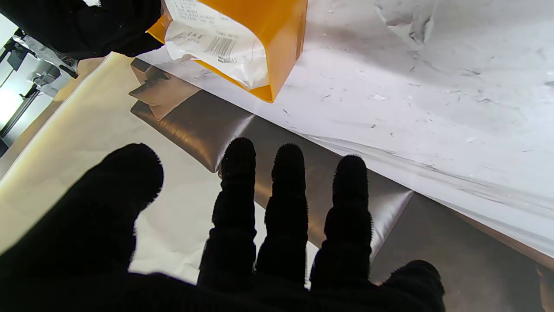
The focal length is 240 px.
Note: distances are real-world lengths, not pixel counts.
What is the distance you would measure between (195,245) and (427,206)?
480mm

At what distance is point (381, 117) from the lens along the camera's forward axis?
0.268 m

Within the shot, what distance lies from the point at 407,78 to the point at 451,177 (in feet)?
0.624

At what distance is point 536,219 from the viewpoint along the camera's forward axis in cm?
27.8

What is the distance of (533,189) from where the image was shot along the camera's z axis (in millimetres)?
226

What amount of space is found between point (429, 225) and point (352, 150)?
19.6 cm

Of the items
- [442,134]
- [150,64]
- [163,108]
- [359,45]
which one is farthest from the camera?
[150,64]

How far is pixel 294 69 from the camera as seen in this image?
11.03 inches

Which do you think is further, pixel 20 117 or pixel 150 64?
pixel 20 117

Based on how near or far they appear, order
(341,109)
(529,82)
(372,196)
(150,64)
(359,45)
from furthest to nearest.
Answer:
1. (150,64)
2. (372,196)
3. (341,109)
4. (359,45)
5. (529,82)

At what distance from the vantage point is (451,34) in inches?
5.42

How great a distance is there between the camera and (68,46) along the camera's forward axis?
0.605ft

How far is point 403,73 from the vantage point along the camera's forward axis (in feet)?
0.617

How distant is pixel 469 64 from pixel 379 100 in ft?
0.309

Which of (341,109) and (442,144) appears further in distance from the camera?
(341,109)

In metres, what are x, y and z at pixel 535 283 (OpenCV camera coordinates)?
(0.420, 0.198, 0.369)

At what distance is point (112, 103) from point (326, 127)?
0.723 metres

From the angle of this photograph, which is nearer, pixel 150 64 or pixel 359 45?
pixel 359 45

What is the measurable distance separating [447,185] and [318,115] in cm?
21.0

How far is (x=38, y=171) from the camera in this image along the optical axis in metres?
0.725

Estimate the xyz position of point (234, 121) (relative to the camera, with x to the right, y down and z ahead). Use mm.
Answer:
(-104, -101, 620)

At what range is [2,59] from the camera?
8.152 ft

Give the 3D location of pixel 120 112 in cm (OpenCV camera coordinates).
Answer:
(-48.2, -14.9, 73.7)
